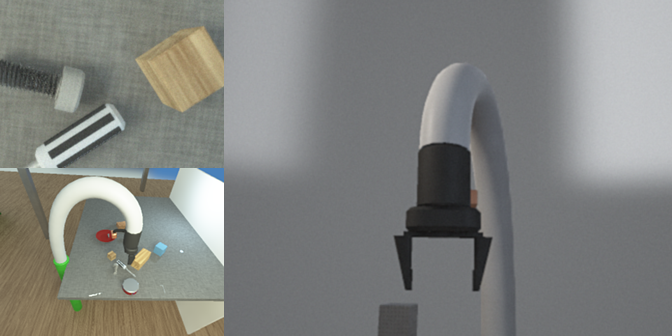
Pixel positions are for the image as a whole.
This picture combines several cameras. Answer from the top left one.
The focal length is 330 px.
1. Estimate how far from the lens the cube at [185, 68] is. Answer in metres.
From where the picture was taken, the cube at [185, 68] is about 0.221 m away.
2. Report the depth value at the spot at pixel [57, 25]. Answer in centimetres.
Relative to the camera, the spot at pixel [57, 25] sits at a depth of 24.2 cm.
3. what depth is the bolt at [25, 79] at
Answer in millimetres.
The z-distance from the camera to the bolt at [25, 79] is 217 mm.
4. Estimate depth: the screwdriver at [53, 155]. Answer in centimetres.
The camera is separated from the screwdriver at [53, 155] by 22.7 cm.
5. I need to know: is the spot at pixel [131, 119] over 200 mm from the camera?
Yes.
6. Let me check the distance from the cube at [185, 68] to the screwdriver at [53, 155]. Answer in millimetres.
The straight-line distance between the cube at [185, 68] and the screwdriver at [53, 155] is 105 mm.
